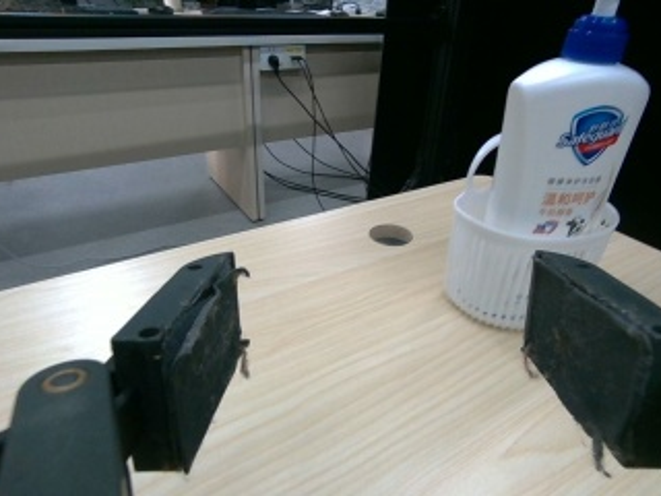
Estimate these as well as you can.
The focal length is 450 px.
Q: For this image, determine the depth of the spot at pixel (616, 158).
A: about 316 millimetres
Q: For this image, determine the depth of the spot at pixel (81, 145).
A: about 1422 millimetres
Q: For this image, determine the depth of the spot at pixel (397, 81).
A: about 1388 millimetres
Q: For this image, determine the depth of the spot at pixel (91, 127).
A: about 1411 millimetres
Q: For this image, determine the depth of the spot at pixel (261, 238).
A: about 499 millimetres
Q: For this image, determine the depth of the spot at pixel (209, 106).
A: about 1542 millimetres
